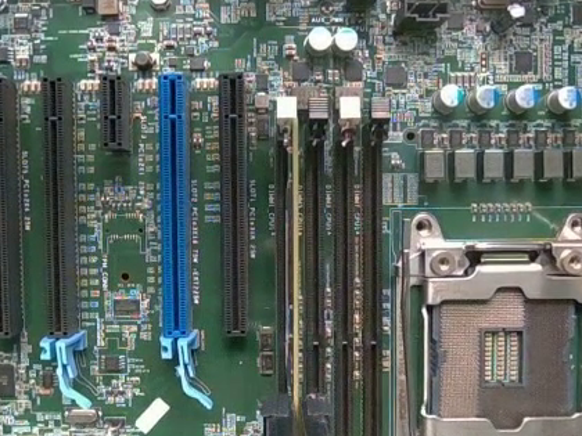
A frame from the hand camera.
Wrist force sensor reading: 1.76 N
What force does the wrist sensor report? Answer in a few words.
1.76 N
Depth to the silver square CPU socket near 509,346, please. Answer in meters. Number only.
0.199
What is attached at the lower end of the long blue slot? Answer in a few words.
A light blue plastic clip
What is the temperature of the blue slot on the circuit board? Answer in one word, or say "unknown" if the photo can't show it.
Unknown
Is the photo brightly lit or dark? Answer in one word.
Bright
Measure point 215,342 to the silver square CPU socket near 509,346, straight line. Answer in meters. Number only.
0.106
So how far away from us is point 215,342 in this picture in meters? Number only.
0.196
